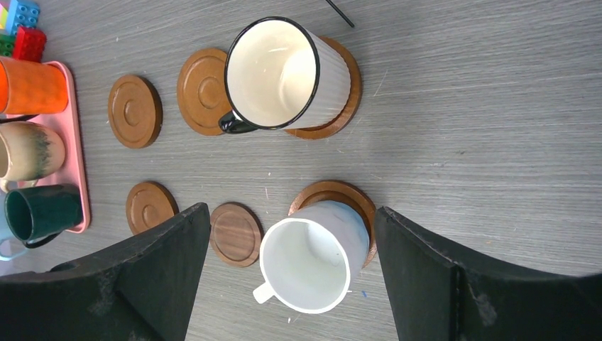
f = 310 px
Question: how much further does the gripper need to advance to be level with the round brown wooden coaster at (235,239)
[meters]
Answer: around 0.117 meters

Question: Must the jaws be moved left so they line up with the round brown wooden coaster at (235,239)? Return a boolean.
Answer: true

